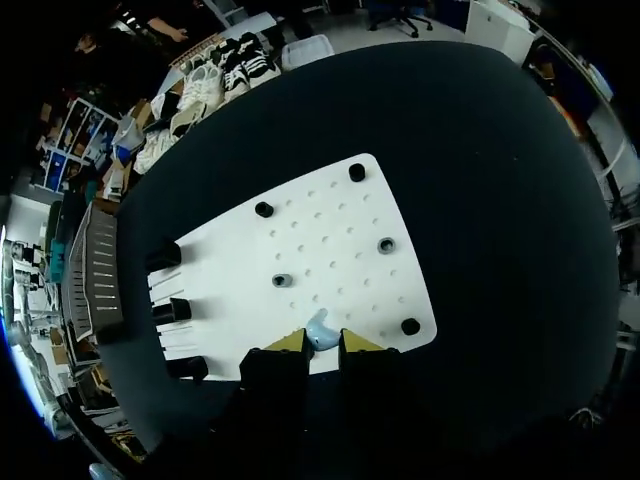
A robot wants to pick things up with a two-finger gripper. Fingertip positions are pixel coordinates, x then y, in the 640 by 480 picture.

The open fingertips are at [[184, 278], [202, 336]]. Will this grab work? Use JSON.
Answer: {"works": true}

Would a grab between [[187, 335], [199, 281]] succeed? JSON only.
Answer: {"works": true}

